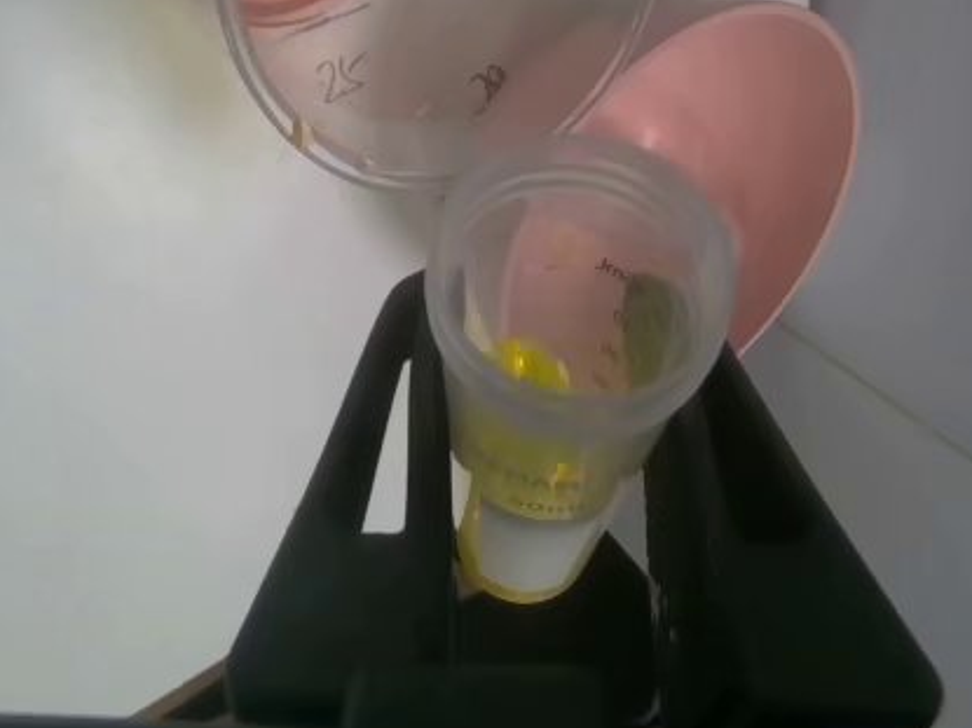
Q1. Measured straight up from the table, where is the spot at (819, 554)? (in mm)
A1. It's 193 mm up.

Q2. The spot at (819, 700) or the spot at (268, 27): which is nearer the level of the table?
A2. The spot at (268, 27) is lower.

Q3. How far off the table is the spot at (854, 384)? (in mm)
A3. It's 62 mm up.

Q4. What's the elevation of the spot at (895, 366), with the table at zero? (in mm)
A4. Its height is 79 mm.

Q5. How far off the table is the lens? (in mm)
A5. The camera is at 213 mm.

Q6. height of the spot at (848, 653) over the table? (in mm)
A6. Its height is 202 mm.

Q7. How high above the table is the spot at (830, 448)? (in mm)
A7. It's 61 mm up.

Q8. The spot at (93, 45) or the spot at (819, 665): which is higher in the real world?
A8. The spot at (819, 665) is higher.

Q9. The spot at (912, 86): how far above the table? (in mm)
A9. Its height is 52 mm.

